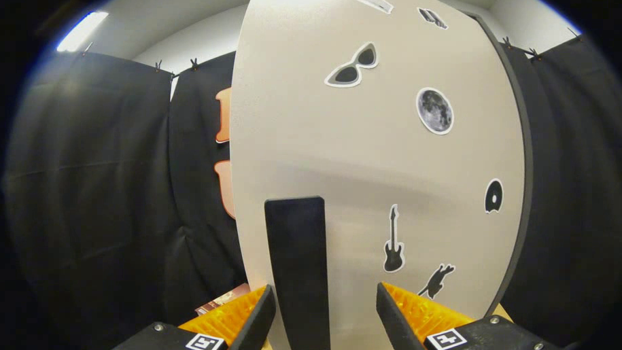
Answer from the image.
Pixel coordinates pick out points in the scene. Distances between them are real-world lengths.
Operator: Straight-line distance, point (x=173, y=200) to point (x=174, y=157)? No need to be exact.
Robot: 0.22 m
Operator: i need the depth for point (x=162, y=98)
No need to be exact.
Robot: 0.90 m
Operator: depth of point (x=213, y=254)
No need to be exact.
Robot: 0.86 m
